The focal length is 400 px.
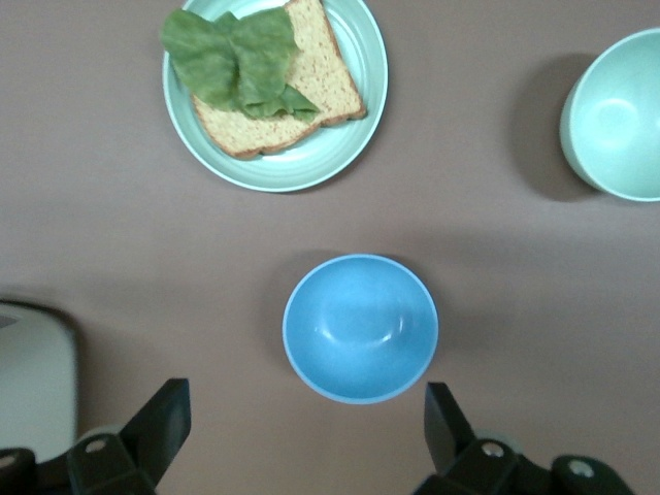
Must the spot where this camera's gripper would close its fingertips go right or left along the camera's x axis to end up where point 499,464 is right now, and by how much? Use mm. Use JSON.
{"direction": "right", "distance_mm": 52}

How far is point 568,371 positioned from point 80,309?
50.2cm

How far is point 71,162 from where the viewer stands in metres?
0.390

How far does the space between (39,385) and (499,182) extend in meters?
0.459

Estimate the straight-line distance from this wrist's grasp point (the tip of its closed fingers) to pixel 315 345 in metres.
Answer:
0.223

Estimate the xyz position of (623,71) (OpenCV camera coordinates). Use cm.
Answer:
(25.6, -15.9, 35.0)

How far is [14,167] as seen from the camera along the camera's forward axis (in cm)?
39.2

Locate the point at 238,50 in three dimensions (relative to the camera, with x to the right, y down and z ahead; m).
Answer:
(-0.079, -0.169, 0.333)

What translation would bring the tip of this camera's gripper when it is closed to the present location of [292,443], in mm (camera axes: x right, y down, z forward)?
(-33, 141, 257)

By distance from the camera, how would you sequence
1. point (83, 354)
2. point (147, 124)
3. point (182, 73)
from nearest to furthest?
point (182, 73) < point (147, 124) < point (83, 354)

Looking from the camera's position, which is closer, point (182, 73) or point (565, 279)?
point (182, 73)

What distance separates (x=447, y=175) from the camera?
1.257 feet

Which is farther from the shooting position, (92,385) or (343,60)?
(92,385)

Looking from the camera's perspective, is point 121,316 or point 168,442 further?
point 121,316

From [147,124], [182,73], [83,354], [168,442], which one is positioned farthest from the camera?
[83,354]

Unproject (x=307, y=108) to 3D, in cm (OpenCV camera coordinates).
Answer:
(-2.2, -12.5, 34.9)

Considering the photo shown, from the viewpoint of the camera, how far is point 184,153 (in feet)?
1.269

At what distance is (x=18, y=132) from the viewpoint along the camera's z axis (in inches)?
15.26

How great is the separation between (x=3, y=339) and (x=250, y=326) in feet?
0.678

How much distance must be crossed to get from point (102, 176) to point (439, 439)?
39.5 centimetres

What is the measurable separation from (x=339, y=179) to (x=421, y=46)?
0.471 feet

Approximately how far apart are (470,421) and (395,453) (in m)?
0.086

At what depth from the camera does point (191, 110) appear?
0.369 m

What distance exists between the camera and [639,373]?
1.311ft

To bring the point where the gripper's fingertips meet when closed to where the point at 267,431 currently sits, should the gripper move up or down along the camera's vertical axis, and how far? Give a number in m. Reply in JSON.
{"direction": "down", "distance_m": 0.128}

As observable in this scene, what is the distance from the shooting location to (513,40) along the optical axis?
366 mm

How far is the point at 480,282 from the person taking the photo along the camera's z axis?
0.395 metres
